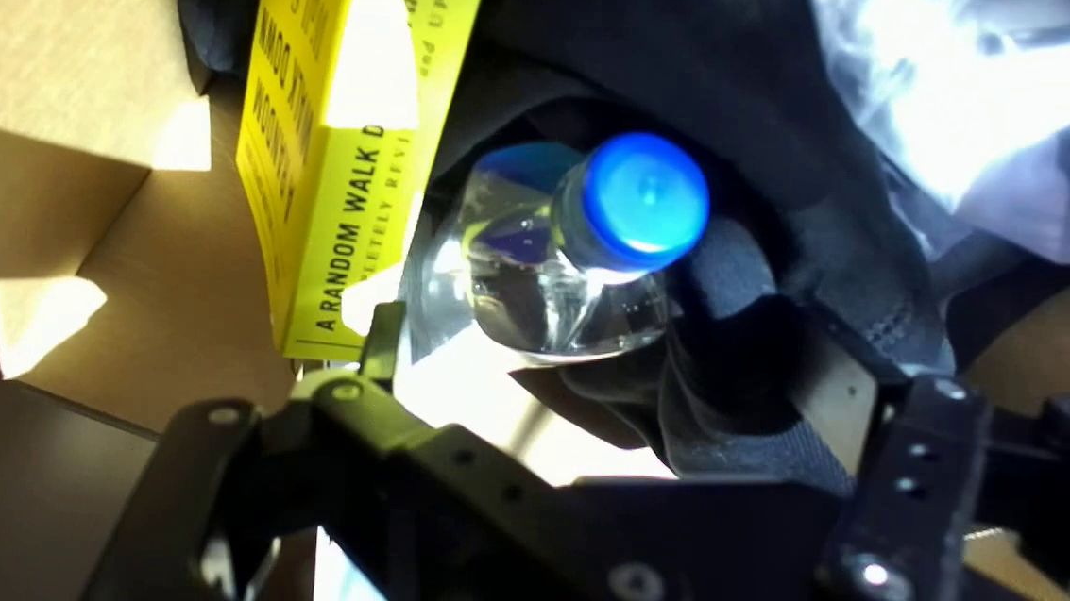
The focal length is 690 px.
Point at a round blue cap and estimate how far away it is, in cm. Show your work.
Position in the image: (643, 179)
Edges: (614, 138), (676, 260)
Size in pixels = √((676 - 614)² + (260 - 138)²) = 137 px
Actual size ≈ 3.0 cm
Depth = focal length × actual size / size in pixels = 690 × 3.0 / 137 = 15.1 cm
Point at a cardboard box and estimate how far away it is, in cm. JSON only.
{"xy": [110, 215], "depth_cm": 31.4}
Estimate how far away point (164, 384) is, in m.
0.298
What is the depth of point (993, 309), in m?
0.224
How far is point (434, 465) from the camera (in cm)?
9.0
